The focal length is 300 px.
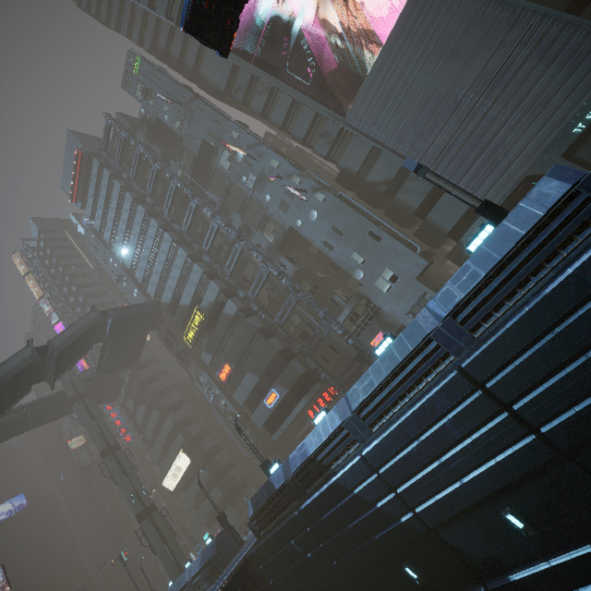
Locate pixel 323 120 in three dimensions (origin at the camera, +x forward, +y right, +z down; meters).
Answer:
(26.69, 2.54, -15.80)

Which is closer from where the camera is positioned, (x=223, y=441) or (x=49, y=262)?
(x=223, y=441)

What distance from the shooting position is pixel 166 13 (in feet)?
87.1

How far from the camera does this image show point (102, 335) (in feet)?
117

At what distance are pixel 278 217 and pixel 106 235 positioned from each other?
28223 millimetres

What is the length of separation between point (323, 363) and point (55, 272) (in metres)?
61.6

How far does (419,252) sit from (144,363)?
152 feet

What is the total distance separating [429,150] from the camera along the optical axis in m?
19.4

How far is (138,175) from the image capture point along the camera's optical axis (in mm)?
40656

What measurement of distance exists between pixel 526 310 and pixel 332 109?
139ft

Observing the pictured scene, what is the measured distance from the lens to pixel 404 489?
39.6 feet

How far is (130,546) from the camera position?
209ft

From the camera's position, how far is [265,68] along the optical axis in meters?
43.5

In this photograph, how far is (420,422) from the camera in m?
11.3

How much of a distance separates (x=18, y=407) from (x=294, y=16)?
62.6 m

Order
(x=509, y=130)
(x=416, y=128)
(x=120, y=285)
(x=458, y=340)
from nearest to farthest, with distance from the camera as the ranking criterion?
1. (x=458, y=340)
2. (x=509, y=130)
3. (x=416, y=128)
4. (x=120, y=285)

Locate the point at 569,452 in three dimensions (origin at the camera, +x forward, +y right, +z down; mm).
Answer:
(9070, 8404, 4804)

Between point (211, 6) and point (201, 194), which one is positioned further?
point (201, 194)

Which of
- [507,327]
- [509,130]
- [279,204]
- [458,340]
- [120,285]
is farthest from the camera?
[120,285]

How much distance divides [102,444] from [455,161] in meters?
48.6

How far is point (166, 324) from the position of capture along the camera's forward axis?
39.5 m

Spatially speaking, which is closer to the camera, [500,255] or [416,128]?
[500,255]

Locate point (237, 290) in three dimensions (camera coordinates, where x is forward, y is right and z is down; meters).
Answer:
(32.75, -6.40, -0.56)
